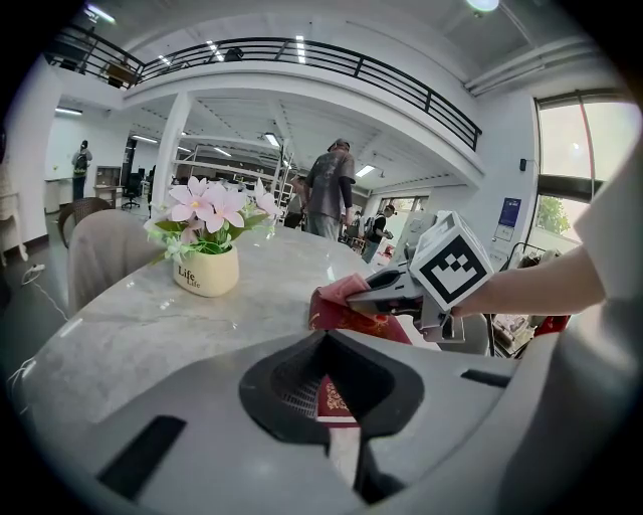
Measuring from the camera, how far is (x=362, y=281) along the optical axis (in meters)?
0.230

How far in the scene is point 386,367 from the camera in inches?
2.18

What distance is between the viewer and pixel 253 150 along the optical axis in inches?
87.17

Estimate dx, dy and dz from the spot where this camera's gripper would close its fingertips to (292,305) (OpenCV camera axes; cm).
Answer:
(-6.6, 4.5, 17.8)

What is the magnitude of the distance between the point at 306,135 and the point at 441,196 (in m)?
3.527

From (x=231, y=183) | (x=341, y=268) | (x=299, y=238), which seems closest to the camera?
(x=341, y=268)

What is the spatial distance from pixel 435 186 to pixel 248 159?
5.905 m

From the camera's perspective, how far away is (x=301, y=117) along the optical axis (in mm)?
2418

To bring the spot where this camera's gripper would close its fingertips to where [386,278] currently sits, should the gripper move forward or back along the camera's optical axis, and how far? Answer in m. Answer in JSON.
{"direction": "forward", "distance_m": 0.121}

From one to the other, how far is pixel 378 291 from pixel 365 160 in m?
4.325

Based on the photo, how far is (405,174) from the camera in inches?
139.98

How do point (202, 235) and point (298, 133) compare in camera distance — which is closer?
point (202, 235)

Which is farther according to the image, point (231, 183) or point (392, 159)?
point (392, 159)

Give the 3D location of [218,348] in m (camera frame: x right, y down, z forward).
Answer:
(-0.132, 0.119, 0.153)

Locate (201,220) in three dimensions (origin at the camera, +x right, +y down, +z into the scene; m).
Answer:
(-0.171, -0.049, 0.179)

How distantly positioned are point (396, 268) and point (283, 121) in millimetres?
3862

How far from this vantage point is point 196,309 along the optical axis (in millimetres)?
191

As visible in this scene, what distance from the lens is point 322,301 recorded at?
0.256 meters

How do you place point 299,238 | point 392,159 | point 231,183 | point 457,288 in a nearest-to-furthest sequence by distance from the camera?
1. point 457,288
2. point 299,238
3. point 231,183
4. point 392,159

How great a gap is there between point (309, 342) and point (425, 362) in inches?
2.56

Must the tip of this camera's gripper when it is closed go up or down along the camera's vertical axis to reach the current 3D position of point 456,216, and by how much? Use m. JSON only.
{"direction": "up", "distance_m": 0.096}

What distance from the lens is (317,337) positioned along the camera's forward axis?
0.314 ft

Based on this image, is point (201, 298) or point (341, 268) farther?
point (341, 268)

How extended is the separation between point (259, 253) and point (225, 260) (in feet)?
0.767

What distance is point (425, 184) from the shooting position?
3.286 meters

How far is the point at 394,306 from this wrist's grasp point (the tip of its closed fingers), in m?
0.111

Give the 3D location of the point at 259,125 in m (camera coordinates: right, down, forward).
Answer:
(-1.547, -3.242, 2.921)
